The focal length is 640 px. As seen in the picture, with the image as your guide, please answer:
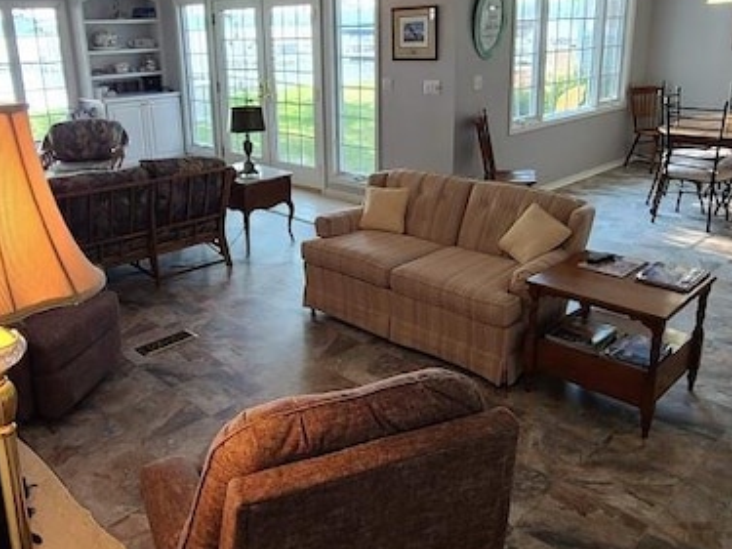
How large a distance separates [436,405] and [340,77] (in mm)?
5549

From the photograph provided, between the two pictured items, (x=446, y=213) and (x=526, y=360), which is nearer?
(x=526, y=360)

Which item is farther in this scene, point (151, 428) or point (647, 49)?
point (647, 49)

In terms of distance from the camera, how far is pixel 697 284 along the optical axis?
294 cm

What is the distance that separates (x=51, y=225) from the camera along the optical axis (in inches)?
39.2

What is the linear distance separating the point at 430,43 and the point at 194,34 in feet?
12.8

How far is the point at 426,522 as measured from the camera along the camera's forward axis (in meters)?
1.39

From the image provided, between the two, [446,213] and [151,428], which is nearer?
[151,428]

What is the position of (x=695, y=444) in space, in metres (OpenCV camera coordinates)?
(1.38, 0.70, 2.86)

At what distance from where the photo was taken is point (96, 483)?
8.44 feet

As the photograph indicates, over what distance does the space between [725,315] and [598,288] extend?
62.6 inches

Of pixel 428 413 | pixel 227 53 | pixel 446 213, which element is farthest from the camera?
pixel 227 53

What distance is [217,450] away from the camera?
1.29 metres

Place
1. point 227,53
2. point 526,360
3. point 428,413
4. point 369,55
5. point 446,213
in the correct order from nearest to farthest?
point 428,413
point 526,360
point 446,213
point 369,55
point 227,53

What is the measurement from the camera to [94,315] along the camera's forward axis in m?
3.09

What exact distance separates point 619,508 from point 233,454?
1.78 meters

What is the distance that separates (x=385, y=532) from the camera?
135 cm

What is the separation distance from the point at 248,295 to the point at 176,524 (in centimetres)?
283

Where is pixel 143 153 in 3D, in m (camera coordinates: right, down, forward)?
(-2.96, -1.61, 8.24)

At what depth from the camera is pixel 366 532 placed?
1.32 meters

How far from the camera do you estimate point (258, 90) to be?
7303 mm

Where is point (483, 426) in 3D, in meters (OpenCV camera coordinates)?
(0.24, 0.31, 1.38)

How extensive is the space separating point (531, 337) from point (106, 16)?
736 cm
